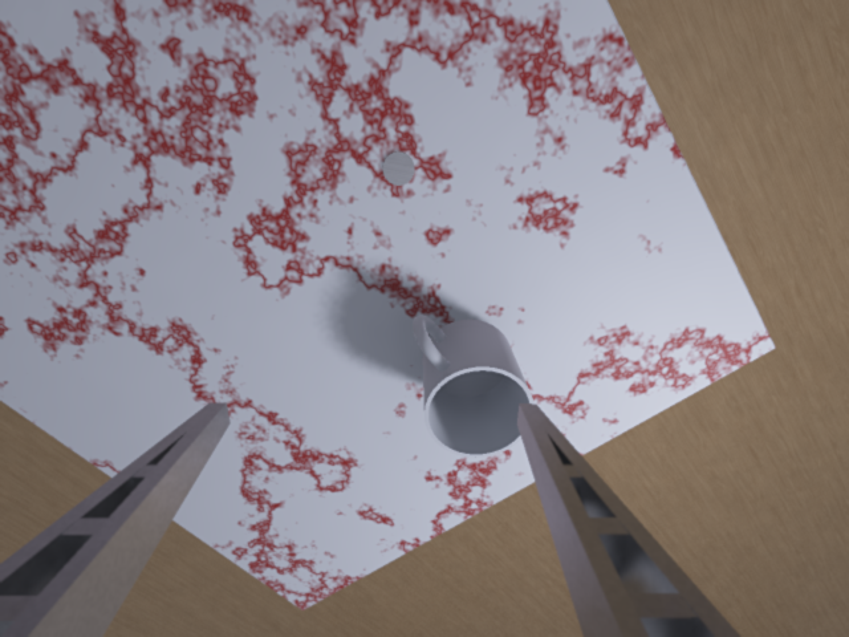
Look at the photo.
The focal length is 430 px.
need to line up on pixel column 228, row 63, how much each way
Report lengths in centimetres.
12.3 to the left, 11.2 up
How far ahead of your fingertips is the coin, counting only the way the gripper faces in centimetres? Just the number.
26.5
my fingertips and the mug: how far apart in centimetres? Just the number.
32.3
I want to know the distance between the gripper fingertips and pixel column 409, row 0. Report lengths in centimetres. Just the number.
30.3
